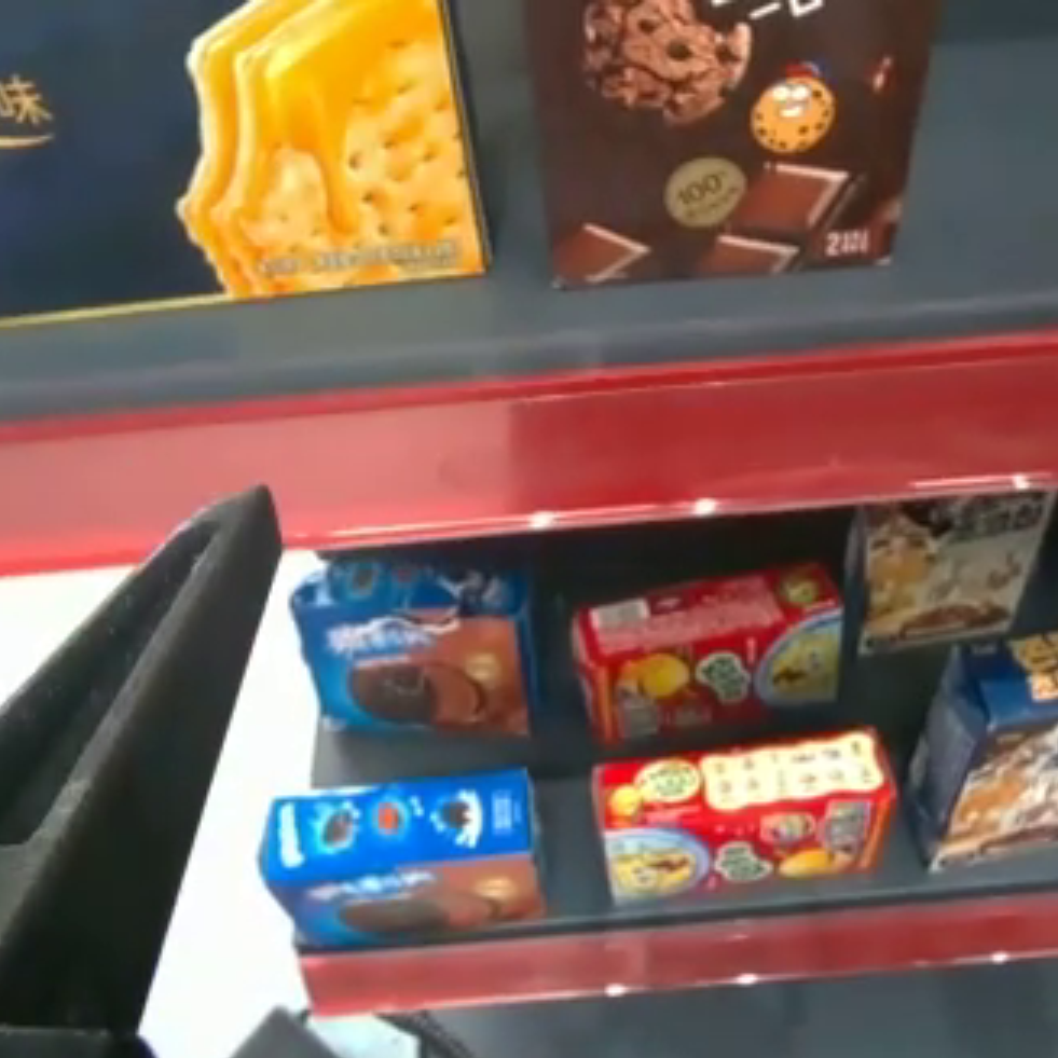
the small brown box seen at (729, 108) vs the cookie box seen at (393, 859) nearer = small brown box
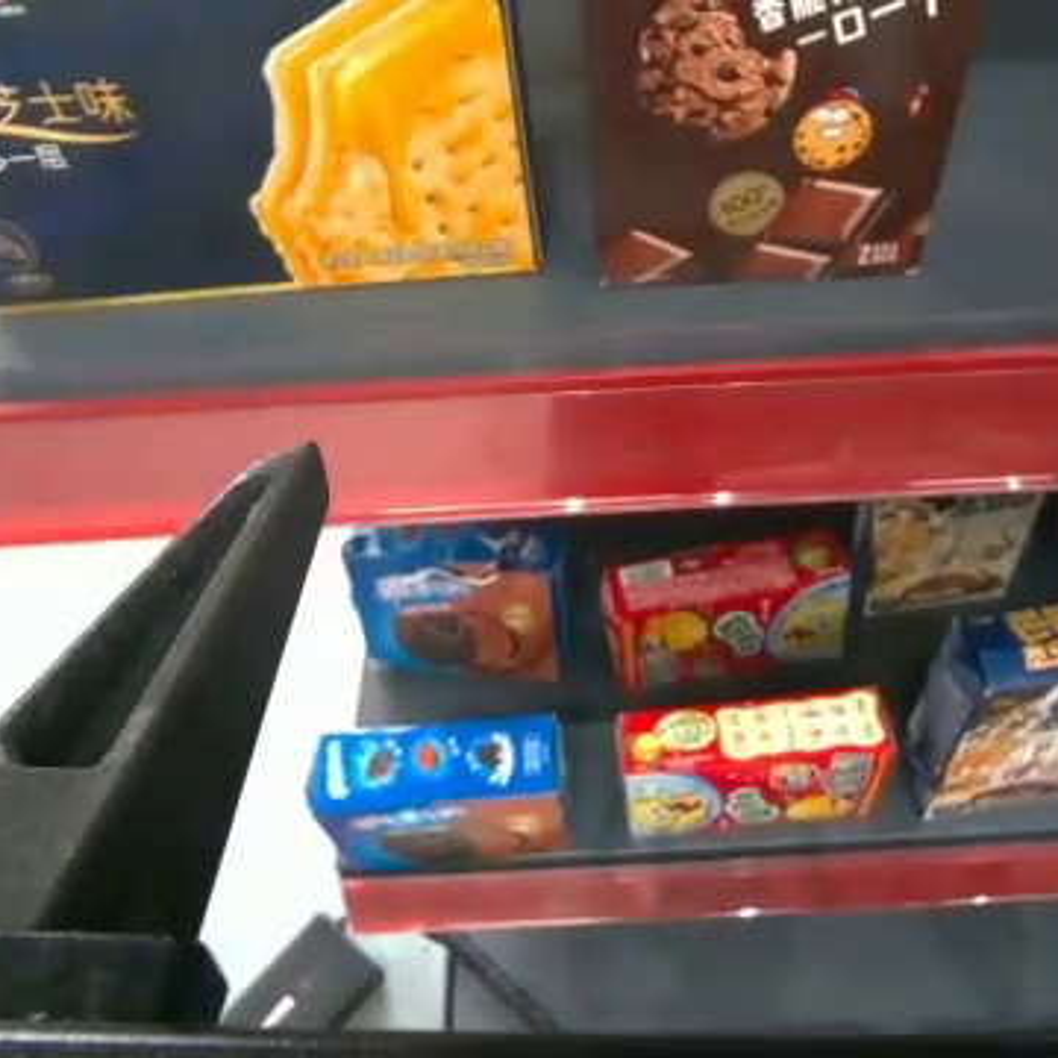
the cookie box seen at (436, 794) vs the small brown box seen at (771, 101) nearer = small brown box
